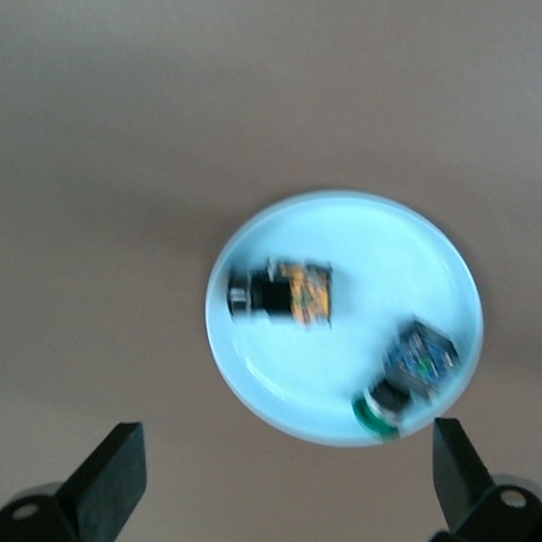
How far forward until the jaws are level with the light blue plate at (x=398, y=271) in inches? Answer in JSON.

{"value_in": 6.6}

tell me up or down in the wrist image to point at the light blue plate
Answer in JSON.

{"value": "up"}

Where is the light blue plate left-right relative to the gripper fingers, and how far in inches? Answer in JSON. Positive means right.

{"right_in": 2.4}

